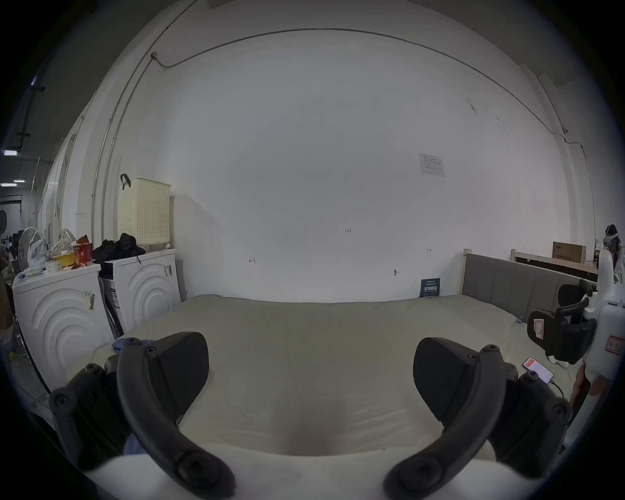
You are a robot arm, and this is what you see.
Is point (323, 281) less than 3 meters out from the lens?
Yes.
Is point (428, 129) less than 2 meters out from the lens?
Yes.
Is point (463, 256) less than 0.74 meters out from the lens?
No.
